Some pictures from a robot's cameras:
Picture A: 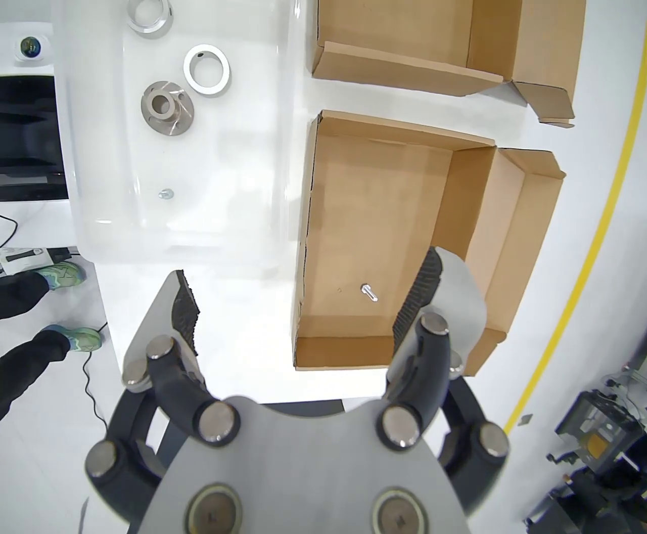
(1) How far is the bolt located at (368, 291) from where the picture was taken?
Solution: Approximately 0.381 m.
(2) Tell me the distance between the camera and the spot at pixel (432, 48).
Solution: Approximately 0.283 m.
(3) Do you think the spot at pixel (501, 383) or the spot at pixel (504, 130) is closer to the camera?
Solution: The spot at pixel (504, 130).
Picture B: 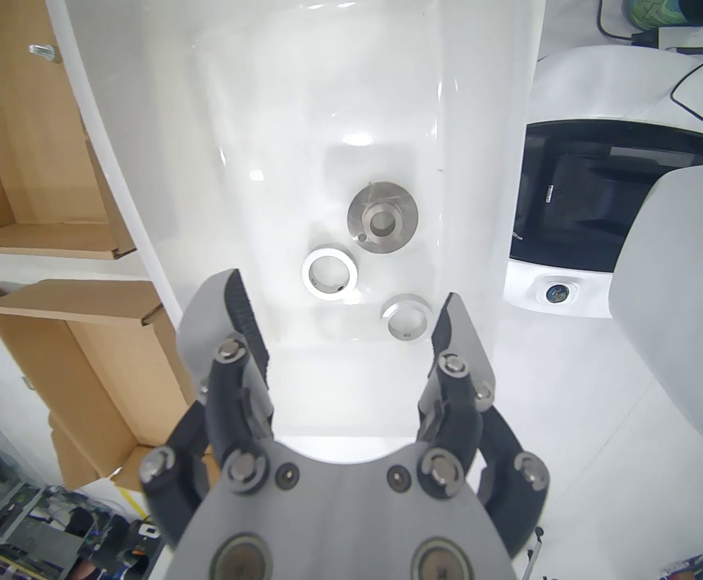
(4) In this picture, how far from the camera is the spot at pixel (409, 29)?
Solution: Approximately 0.161 m.
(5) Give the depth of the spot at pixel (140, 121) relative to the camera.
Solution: Approximately 0.199 m.
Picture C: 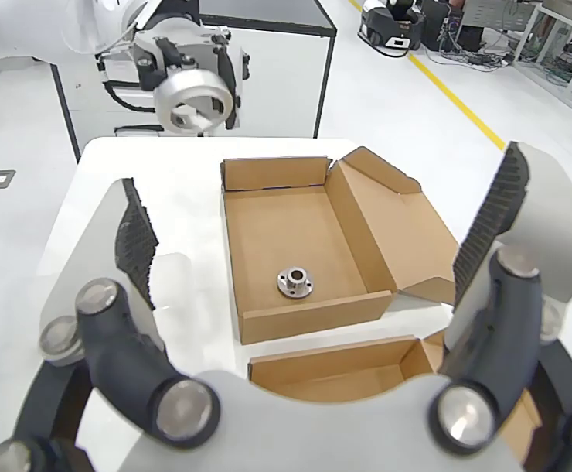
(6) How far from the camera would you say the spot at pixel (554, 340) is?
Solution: Approximately 0.075 m.
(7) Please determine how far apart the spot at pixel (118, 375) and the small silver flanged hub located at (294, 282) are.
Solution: Approximately 0.519 m.
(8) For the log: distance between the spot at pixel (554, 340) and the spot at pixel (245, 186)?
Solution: Approximately 0.673 m.
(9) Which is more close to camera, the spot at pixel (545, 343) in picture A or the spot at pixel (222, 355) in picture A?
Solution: The spot at pixel (222, 355) in picture A.
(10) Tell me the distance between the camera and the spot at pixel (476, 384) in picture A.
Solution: Approximately 1.596 m.
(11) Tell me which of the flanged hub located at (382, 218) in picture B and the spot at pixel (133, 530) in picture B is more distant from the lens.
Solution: The spot at pixel (133, 530) in picture B.
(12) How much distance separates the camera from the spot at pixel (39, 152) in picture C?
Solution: Approximately 1.928 m.
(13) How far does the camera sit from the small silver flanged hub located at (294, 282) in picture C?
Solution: Approximately 0.589 m.
